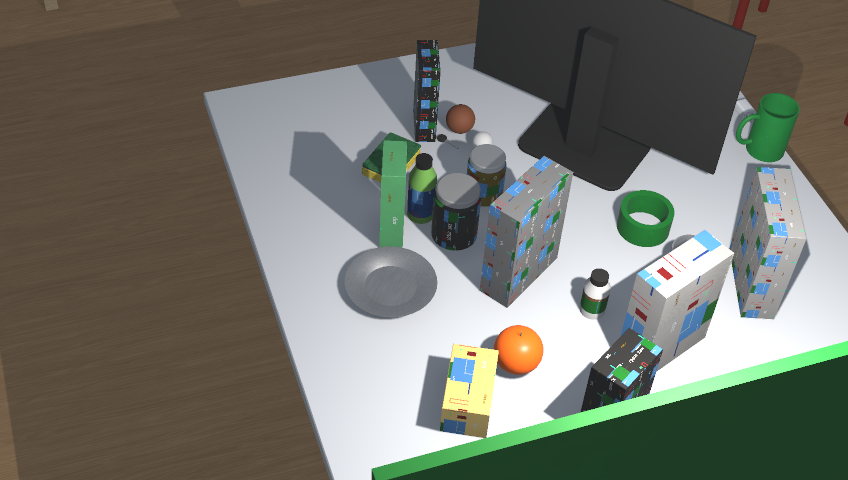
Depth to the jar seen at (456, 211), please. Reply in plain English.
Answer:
I'd say 7.0 ft.
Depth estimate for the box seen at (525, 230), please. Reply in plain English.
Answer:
Close to 6.6 ft.
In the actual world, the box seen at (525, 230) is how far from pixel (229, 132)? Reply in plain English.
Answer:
That's roughly 2.2 ft.
